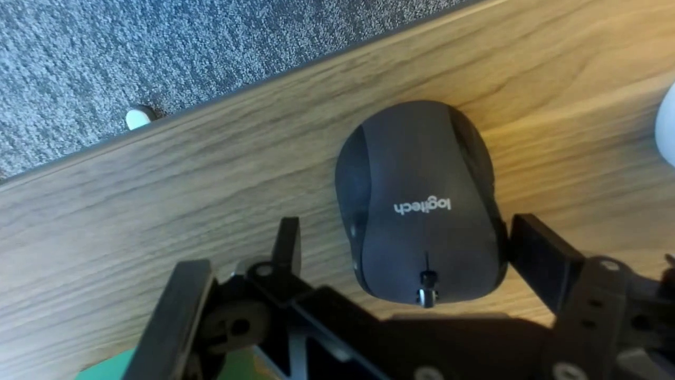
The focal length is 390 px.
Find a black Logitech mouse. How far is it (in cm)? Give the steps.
Location: (425, 226)
Opposite edges: (398, 104), (440, 302)
Apparent span = √((440 − 398)² + (302 − 104)²) = 202 px
Actual span ≈ 8.2 cm
Depth = focal length × actual span ÷ apparent span = 390 × 8.2 ÷ 202 = 15.8 cm
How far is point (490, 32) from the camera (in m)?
0.152
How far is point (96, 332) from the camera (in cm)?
23.2
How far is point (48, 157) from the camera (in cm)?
103.6
